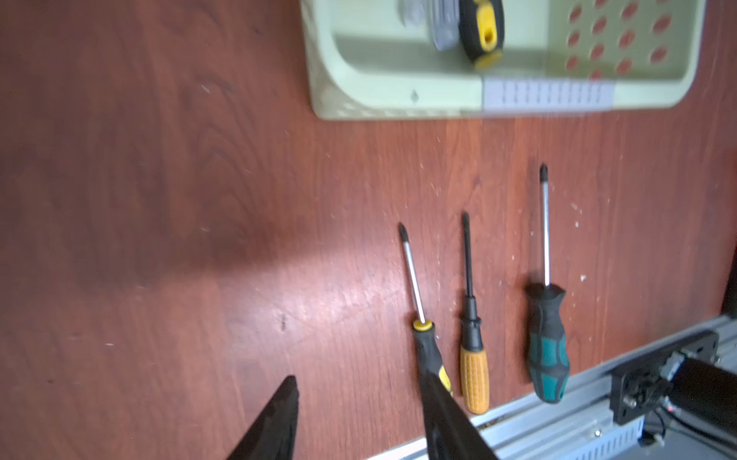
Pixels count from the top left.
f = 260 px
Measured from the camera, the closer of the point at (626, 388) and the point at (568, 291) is the point at (568, 291).
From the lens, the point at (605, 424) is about 31 cm away.
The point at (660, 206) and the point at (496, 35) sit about 28 cm from each other.
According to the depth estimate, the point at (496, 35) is 17 cm from the camera.
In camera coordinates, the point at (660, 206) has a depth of 28 cm.
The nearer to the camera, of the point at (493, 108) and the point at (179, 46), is the point at (493, 108).
